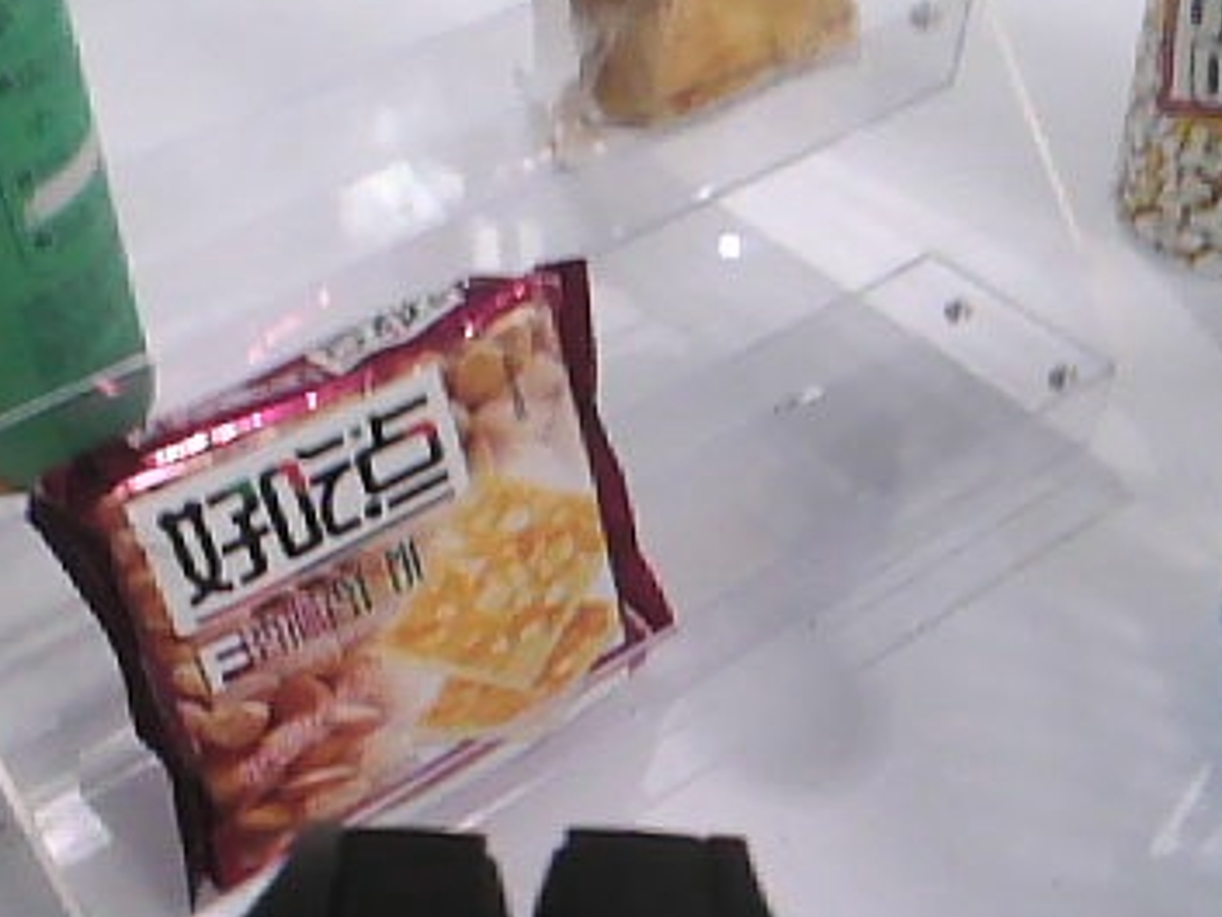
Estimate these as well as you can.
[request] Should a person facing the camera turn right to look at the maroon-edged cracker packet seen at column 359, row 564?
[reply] yes
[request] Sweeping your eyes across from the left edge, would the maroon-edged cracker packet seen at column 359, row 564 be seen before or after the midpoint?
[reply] before
